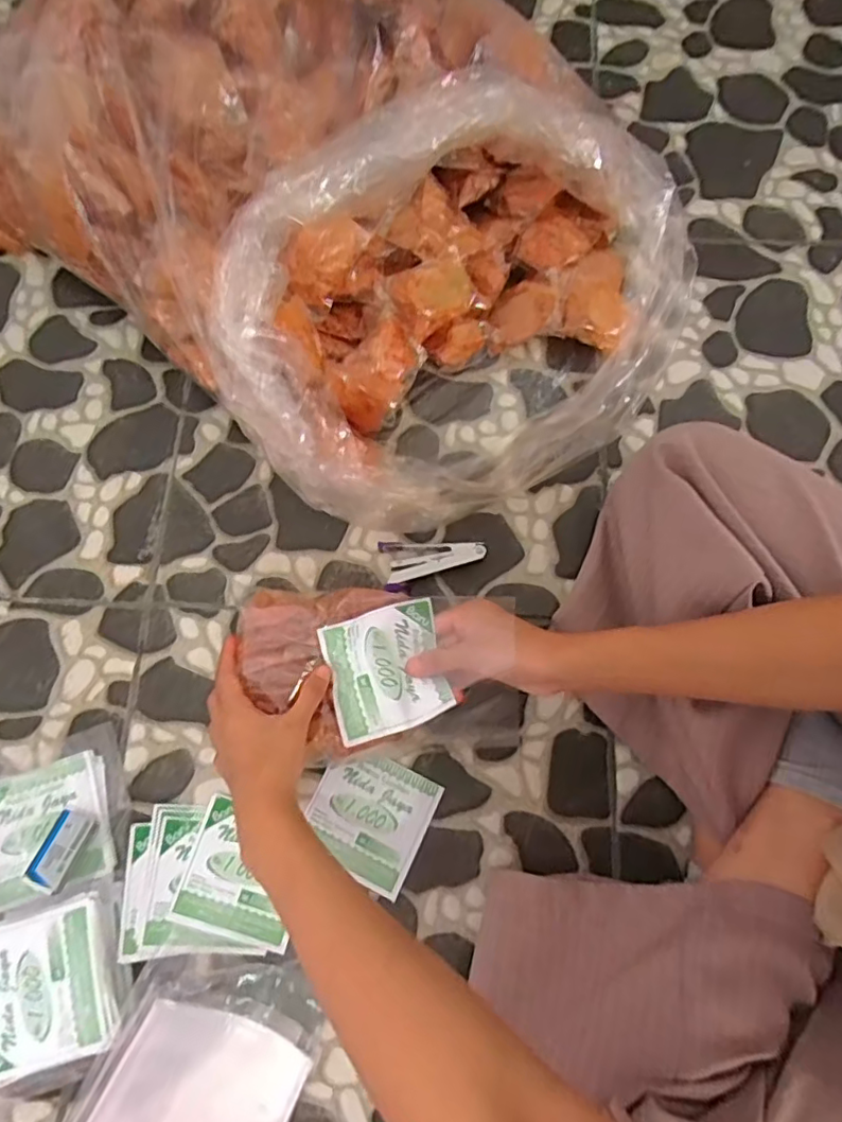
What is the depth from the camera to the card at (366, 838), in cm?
49.8
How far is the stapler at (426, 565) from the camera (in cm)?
54.1
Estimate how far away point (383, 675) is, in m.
0.450
